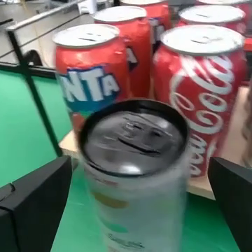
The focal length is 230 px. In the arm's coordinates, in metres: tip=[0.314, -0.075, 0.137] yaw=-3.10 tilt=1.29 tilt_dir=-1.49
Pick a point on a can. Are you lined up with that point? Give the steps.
Can: pixel (138, 168)
Going straight down, the gripper lands at: (142, 165)
Gap right in the picture ≈ -0.002 m
Gap up in the picture ≈ -0.014 m
Picture right, in the arm's axes = (cos(yaw), sin(yaw)) = (cos(-3.10), sin(-3.10)) = (-0.999, -0.042)
Picture up, in the arm's axes = (-sin(yaw), cos(yaw)) = (0.042, -0.999)
Move = gap right × picture right + gap up × picture up = -0.002 × (-0.999, -0.042) + (-0.014) × (0.042, -0.999) = (0.001, 0.014) m
Target = tip + move = (0.314, -0.075) + (0.001, 0.014) = (0.315, -0.061) m
Length of the move = √(0.001² + 0.014²) = 0.014 m
Lined up (within 0.02 m)? 0.014 < 0.02, so yes
